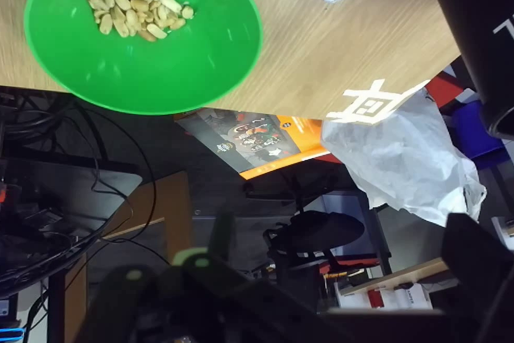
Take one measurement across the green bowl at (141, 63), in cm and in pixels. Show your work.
Real span ≈ 15.5 cm
Edge pixels: (32, 52), (259, 52)
Apparent span = 259 - 32 = 227 px
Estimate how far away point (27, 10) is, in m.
0.21
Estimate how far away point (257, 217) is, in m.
3.17
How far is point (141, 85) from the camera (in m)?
0.33
